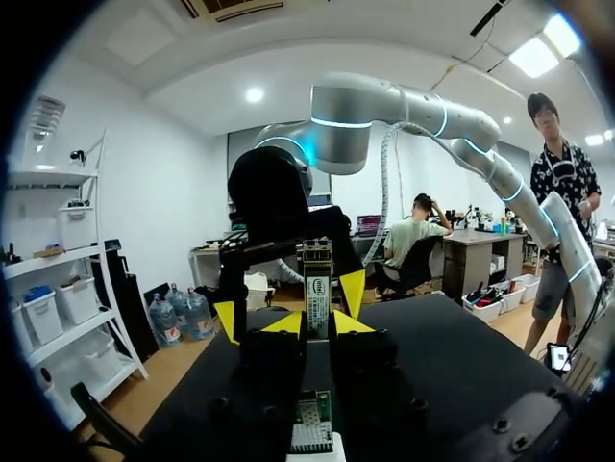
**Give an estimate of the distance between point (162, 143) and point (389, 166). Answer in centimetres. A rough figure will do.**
Somewhere around 318 cm.

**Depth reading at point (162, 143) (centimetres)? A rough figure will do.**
It's roughly 175 cm from the lens.

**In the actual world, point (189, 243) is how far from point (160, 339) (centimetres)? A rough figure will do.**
That's roughly 144 cm.

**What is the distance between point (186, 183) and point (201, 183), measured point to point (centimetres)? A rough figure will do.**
About 34 cm apart.

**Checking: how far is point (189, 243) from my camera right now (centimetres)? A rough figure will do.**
Approximately 239 cm.

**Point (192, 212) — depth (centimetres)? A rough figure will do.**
The camera is 248 cm from point (192, 212).

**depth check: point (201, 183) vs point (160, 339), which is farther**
Point (201, 183) is the farther one.

